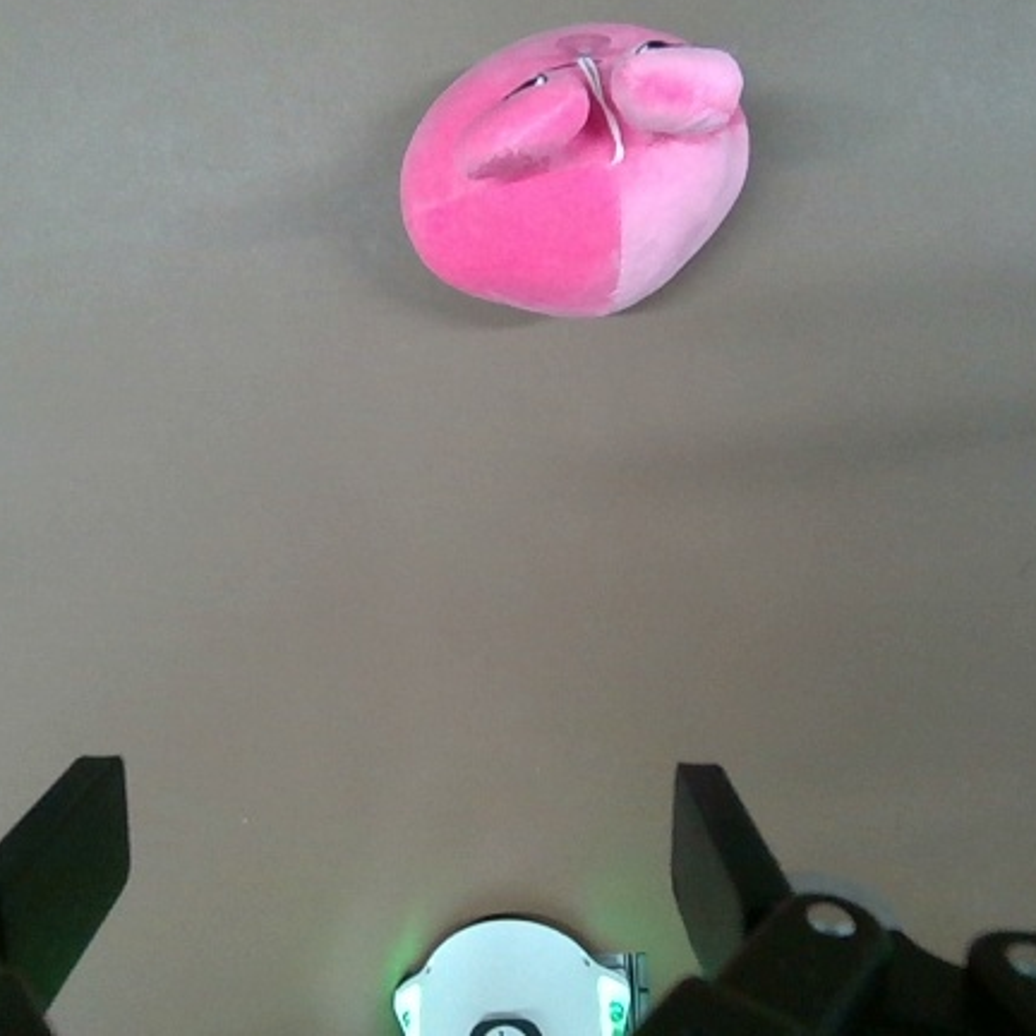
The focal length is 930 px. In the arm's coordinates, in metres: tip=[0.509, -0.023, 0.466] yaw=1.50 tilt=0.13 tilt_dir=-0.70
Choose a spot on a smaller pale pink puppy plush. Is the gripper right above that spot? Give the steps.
Smaller pale pink puppy plush: at (567, 173)
Spot straight below the gripper: (498, 428)
Error right in the picture ≈ 0.039 m
Error up in the picture ≈ 0.142 m
Picture right, in the arm's axes = (cos(yaw), sin(yaw)) = (cos(1.50), sin(1.50)) = (0.071, 0.997)
Picture up, in the arm's axes = (-sin(yaw), cos(yaw)) = (-0.997, 0.071)
Move = error right * picture right + error up * picture up = 0.039 * (0.071, 0.997) + 0.142 * (-0.997, 0.071) = (-0.139, 0.049) m
New position = tip + move = (0.509, -0.023) + (-0.139, 0.049) = (0.370, 0.026) m
Distance to move = sqrt((-0.139)^2 + 0.049^2) = 0.147 m
Lined up (within 0.02 m)? 0.147 >= 0.02, so no
